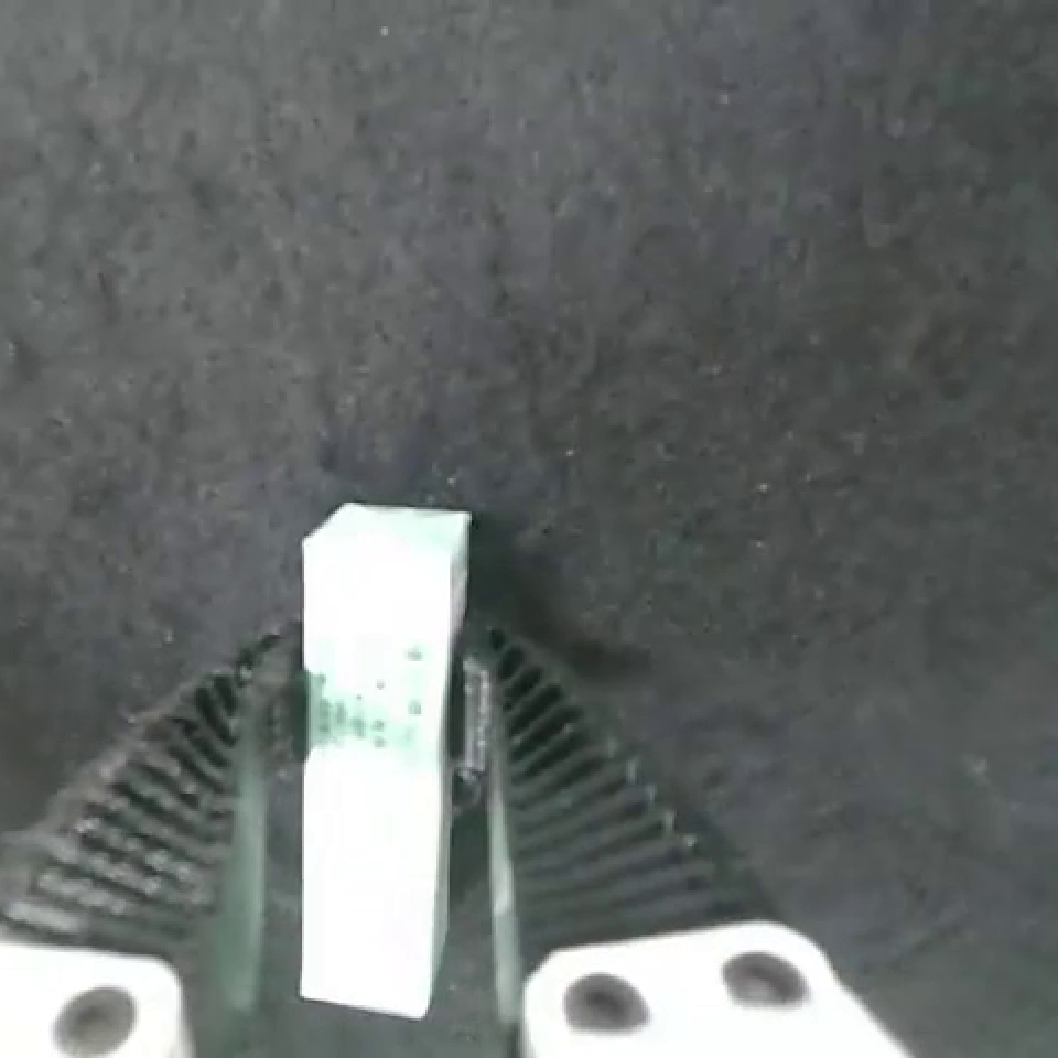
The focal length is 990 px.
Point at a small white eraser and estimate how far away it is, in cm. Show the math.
Location: (380, 748)
Endpoints: (306, 757), (447, 764)
Apparent size = √((447 - 306)² + (764 - 757)²) = 141 px
Actual size ≈ 1.8 cm
Depth = focal length · actual size / apparent size = 990 · 1.8 / 141 = 12.6 cm
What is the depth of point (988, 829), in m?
0.129
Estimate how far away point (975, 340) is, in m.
0.111
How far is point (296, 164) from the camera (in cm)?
11.5
